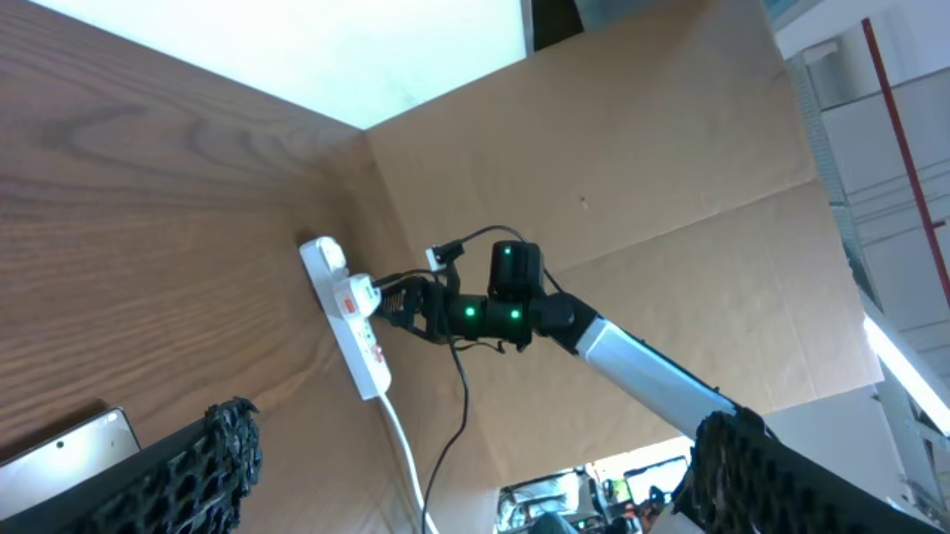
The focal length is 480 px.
The phone at <94, 445> is how far from the camera, in cm? Return JSON.
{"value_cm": 26.6}
For alignment with the phone at <94, 445>, is a rightward move of the end effector required? Return JSON.
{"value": false}
